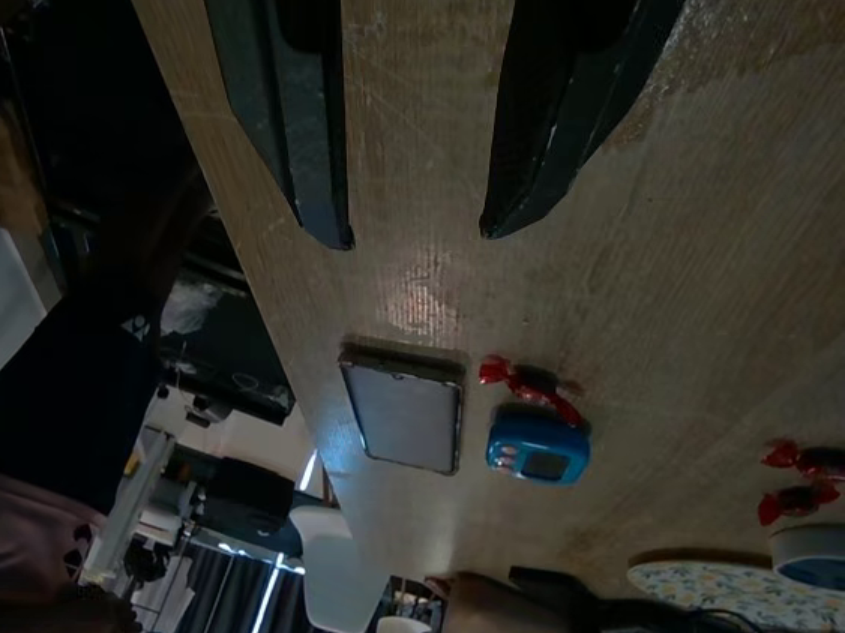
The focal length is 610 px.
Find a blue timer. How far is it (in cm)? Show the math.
Position in the image: (536, 447)
Endpoints: (489, 434), (589, 461)
Size in pixels = sqrt((589 - 489)^2 + (461 - 434)^2) = 104 px
Physical size: about 5.9 cm
Distance from the camera = focal length * physical size / size in pixels = 610 * 5.9 / 104 = 34.6 cm
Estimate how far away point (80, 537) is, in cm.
85.2
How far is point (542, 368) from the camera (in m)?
0.311
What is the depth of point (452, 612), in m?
0.806
